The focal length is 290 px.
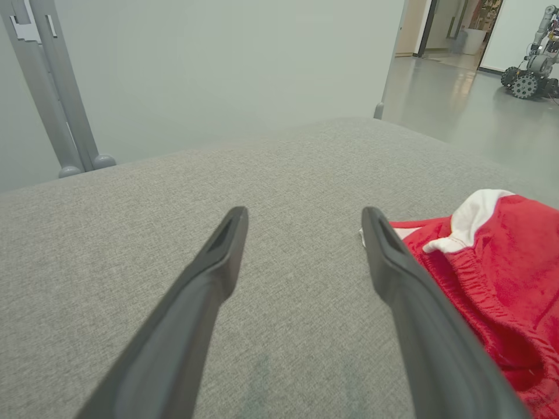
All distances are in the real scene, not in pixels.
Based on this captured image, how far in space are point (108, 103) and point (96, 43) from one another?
10.9cm

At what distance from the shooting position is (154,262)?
209mm

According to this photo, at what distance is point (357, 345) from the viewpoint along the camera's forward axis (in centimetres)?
17.1

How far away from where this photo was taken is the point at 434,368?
0.062 meters

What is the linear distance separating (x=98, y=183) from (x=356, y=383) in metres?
0.301

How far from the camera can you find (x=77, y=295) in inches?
7.23

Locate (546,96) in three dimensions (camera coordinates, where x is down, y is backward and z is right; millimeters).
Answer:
(-1302, -2940, 3069)

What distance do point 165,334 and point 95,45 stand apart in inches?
24.73

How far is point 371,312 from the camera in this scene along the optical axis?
0.190 meters

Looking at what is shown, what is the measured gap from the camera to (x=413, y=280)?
75mm

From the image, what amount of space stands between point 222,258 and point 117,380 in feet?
0.118

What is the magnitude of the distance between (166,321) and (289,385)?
114 mm

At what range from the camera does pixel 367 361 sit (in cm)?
16.5

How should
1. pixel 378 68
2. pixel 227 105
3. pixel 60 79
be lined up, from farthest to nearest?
1. pixel 378 68
2. pixel 227 105
3. pixel 60 79

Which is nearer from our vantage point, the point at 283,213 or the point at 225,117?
the point at 283,213

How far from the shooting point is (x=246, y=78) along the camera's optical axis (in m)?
0.714

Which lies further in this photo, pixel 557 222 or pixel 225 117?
pixel 225 117

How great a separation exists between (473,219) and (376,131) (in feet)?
1.047

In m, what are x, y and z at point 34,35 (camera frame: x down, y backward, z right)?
(-0.281, -0.448, -0.397)

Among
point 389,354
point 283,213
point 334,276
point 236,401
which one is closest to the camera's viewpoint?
point 236,401

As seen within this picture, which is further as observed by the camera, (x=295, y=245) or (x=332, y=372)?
(x=295, y=245)

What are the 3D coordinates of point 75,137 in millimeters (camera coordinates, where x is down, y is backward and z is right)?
(-142, -564, -400)

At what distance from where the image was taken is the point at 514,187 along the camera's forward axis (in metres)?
0.357
